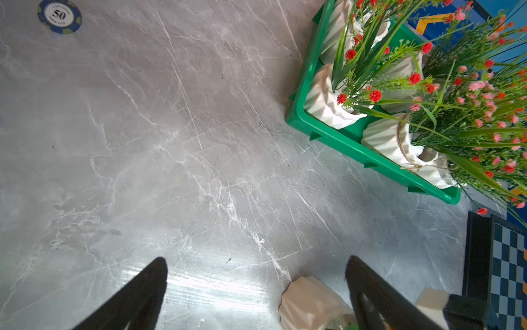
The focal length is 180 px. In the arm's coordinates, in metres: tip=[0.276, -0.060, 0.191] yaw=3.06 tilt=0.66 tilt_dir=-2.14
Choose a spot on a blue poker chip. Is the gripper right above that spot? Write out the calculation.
Blue poker chip: pixel (59, 13)
Where the gripper would land: (214, 213)
Error right in the picture ≈ -0.188 m
Error up in the picture ≈ 0.229 m
Picture right, in the arm's axes = (cos(yaw), sin(yaw)) = (cos(3.06), sin(3.06)) = (-0.997, 0.082)
Picture up, in the arm's axes = (-sin(yaw), cos(yaw)) = (-0.082, -0.997)
Move = error right * picture right + error up * picture up = -0.188 * (-0.997, 0.082) + 0.229 * (-0.082, -0.997) = (0.169, -0.244) m
New position = tip + move = (0.276, -0.060) + (0.169, -0.244) = (0.445, -0.304) m
Length of the move = sqrt(0.169^2 + (-0.244)^2) = 0.297 m
Lined up (within 0.02 m)? 0.297 >= 0.02, so no
